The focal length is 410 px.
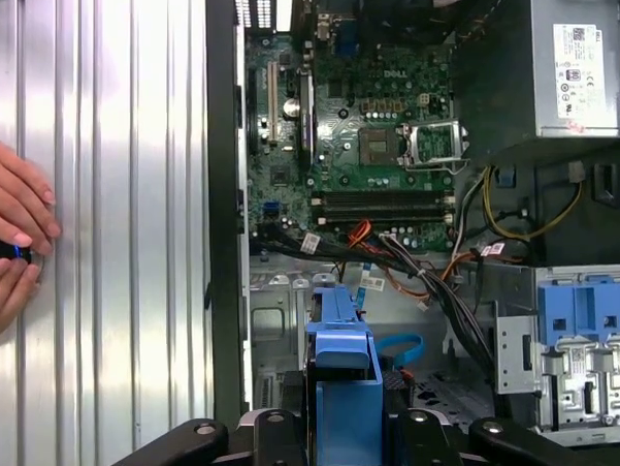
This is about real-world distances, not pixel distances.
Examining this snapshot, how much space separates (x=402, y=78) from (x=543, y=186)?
20.6cm

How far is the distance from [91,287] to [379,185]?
0.336 m

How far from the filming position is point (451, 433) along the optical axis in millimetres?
112

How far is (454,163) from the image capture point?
1.496ft

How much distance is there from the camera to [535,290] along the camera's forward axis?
1.061 feet

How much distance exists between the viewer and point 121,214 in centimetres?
45.1

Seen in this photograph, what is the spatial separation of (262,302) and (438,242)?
0.210 metres

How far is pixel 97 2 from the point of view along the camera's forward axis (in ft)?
1.480

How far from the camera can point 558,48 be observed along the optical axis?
0.332 m

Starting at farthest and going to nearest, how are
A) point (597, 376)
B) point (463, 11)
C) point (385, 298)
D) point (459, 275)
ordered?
1. point (385, 298)
2. point (459, 275)
3. point (463, 11)
4. point (597, 376)

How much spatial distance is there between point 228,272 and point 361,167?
22.8 centimetres

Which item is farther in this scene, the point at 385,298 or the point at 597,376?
the point at 385,298

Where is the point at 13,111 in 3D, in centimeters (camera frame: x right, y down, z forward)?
(-32.2, -13.3, 44.3)

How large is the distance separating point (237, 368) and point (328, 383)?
17.7 cm

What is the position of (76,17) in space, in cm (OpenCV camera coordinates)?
(-25.7, -23.8, 44.9)

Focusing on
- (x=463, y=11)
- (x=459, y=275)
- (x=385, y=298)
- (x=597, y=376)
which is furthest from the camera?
(x=385, y=298)

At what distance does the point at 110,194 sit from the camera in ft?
1.477

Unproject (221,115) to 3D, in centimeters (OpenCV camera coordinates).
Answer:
(-6.3, -8.3, 29.0)

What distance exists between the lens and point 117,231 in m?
0.450

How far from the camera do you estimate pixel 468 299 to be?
41.7 centimetres

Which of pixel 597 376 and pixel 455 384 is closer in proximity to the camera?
pixel 597 376

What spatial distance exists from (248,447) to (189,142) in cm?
40.2

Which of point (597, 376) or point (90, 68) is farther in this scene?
point (90, 68)
